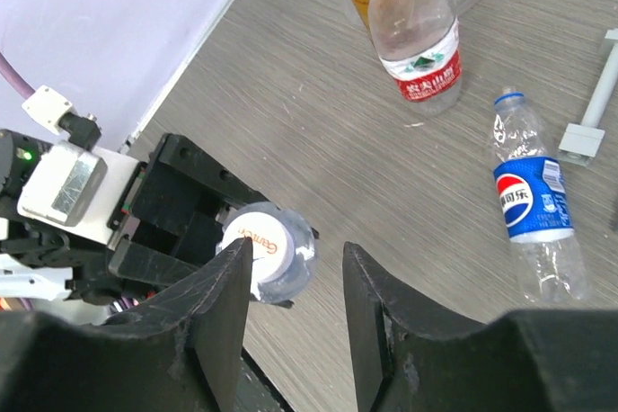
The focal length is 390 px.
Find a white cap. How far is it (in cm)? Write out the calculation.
Pixel: (257, 226)
Edge pixels: (241, 215), (279, 276)
Apparent span = √((279 - 241)² + (276 - 215)²) = 72 px
True span ≈ 3.4 cm
Distance from the camera = focal length × true span / apparent span = 390 × 3.4 / 72 = 18.4 cm
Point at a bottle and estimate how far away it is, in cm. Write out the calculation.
Pixel: (548, 260)
Edge pixels: (501, 205), (564, 188)
Apparent span = √((564 - 501)² + (205 - 188)²) = 65 px
True span ≈ 6.0 cm
Distance from the camera = focal length × true span / apparent span = 390 × 6.0 / 65 = 36.0 cm
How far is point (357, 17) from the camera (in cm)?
56.8
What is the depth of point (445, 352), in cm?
4.6
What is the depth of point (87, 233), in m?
0.243
